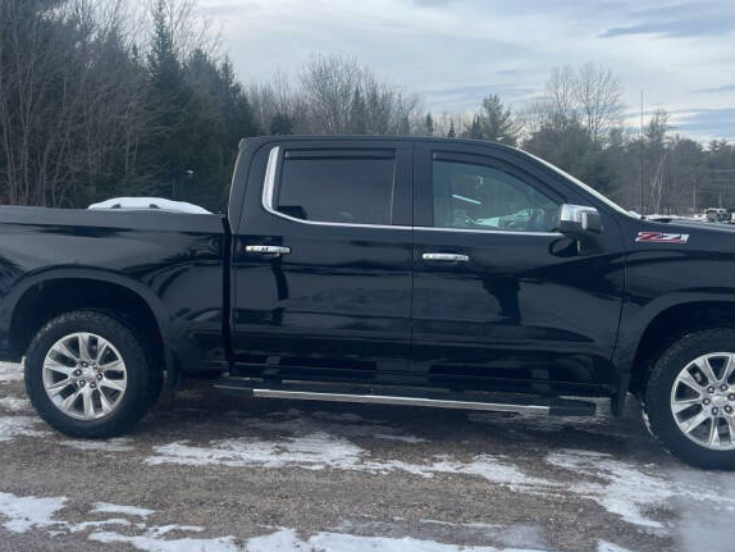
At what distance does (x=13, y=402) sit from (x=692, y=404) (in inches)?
197

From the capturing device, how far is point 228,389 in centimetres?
510

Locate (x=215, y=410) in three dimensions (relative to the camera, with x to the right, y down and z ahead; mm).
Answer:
(-1188, 1056, 6109)

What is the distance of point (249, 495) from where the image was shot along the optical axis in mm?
4281

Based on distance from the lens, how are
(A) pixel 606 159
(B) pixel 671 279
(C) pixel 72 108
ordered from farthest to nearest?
1. (A) pixel 606 159
2. (C) pixel 72 108
3. (B) pixel 671 279

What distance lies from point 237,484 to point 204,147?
37041mm

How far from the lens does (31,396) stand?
17.2 feet

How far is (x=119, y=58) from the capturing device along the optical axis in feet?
104

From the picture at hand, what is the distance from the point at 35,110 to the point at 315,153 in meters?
26.9

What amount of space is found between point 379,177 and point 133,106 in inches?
1149

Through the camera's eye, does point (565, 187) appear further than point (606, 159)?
No

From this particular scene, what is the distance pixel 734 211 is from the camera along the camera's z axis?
64.7 m

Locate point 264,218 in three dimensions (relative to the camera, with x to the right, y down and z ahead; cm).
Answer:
(-67, -38, 502)

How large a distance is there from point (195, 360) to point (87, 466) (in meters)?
0.90

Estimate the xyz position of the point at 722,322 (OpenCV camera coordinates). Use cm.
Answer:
(228, 30, 479)

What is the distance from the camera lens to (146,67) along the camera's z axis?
35.8m

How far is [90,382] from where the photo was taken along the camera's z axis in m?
5.20

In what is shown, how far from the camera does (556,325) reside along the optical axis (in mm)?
4713

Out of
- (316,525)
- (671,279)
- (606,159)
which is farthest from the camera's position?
(606,159)

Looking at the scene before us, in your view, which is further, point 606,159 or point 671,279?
point 606,159

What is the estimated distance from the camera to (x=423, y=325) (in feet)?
15.8

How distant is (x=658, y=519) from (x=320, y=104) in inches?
1927
